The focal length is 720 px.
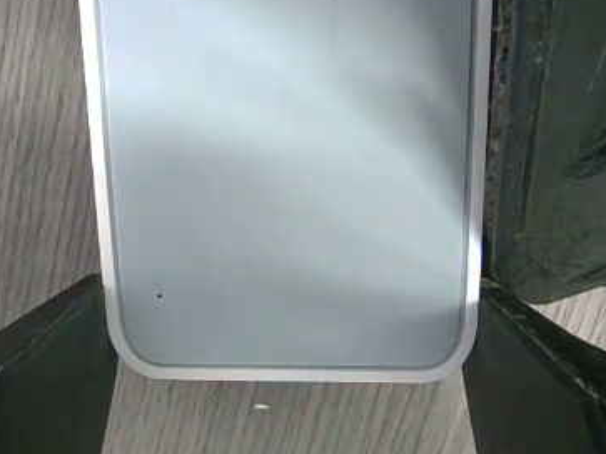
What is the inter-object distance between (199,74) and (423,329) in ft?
0.199

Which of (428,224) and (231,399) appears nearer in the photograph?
(428,224)

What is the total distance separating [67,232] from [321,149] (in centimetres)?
6.3

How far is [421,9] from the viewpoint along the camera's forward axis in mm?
118

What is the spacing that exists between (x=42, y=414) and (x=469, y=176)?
0.257ft

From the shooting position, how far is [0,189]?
0.151 metres

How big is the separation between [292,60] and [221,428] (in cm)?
9.0

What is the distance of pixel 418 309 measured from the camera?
131 mm

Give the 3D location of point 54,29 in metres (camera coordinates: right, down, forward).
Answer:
(-0.050, -0.040, 0.142)

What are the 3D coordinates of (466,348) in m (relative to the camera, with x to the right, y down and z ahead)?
(0.030, 0.022, 0.133)

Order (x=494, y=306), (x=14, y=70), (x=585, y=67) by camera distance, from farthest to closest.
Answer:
(x=14, y=70), (x=494, y=306), (x=585, y=67)

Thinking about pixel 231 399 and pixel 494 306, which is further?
pixel 231 399

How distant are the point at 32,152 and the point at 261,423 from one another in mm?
79

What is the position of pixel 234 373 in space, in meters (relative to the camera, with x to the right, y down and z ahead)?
(-0.013, 0.028, 0.137)

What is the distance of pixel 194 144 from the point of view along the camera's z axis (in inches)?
4.95

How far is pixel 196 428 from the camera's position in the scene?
168mm

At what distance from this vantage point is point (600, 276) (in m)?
0.124

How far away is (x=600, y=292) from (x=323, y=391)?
66 millimetres

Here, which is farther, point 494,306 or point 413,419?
point 413,419

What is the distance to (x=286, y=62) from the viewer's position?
12.1cm

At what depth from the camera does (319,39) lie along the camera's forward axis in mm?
120

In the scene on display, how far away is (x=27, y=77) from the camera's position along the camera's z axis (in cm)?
14.5

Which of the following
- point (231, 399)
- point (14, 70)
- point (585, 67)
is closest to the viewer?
point (585, 67)
